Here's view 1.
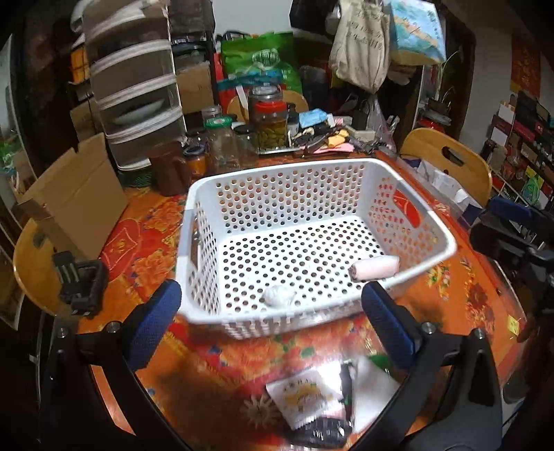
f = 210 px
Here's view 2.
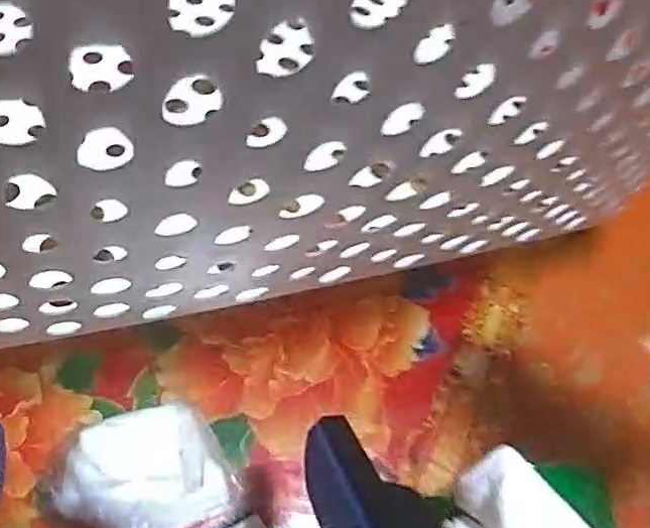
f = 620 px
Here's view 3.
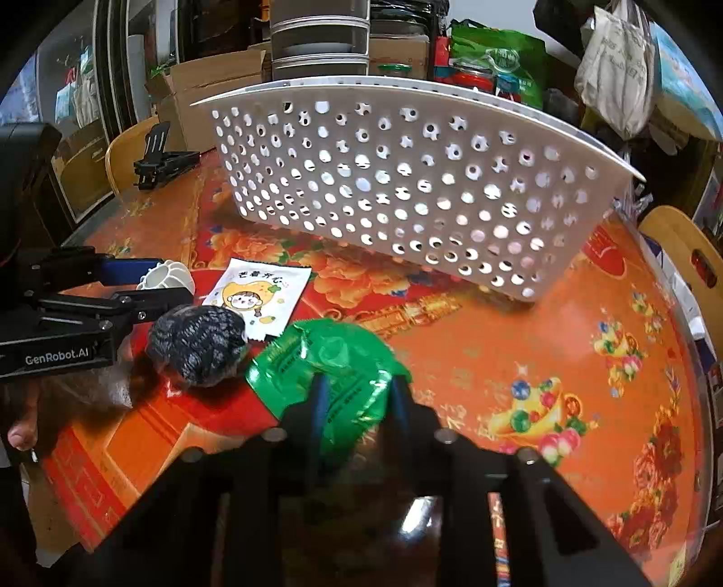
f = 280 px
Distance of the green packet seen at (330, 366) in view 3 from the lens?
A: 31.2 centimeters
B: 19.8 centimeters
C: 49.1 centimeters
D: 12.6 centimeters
D: 12.6 centimeters
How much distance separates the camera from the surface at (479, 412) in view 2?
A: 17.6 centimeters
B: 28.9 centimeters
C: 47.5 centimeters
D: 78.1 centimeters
A: 17.6 centimeters
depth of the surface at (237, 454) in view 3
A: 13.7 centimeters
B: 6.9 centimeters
B: 6.9 centimeters
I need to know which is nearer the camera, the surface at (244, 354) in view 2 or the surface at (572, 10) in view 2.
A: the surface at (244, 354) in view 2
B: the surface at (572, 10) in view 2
B: the surface at (572, 10) in view 2
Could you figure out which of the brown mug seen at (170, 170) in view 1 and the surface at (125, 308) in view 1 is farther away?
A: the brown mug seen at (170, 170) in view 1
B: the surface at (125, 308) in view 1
A: the brown mug seen at (170, 170) in view 1
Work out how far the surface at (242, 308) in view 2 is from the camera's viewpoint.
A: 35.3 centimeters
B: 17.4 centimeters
B: 17.4 centimeters
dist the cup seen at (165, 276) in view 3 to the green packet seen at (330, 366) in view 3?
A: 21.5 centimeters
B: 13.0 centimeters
B: 13.0 centimeters
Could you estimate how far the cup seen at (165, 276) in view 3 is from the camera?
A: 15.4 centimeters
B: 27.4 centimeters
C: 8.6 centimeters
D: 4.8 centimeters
A: 15.4 centimeters
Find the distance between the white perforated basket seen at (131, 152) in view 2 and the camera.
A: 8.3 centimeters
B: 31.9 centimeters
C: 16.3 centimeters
A: 8.3 centimeters
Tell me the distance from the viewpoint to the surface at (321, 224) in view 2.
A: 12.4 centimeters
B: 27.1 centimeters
A: 12.4 centimeters
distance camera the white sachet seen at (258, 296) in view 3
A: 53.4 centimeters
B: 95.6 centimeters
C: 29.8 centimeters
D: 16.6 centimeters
D: 16.6 centimeters
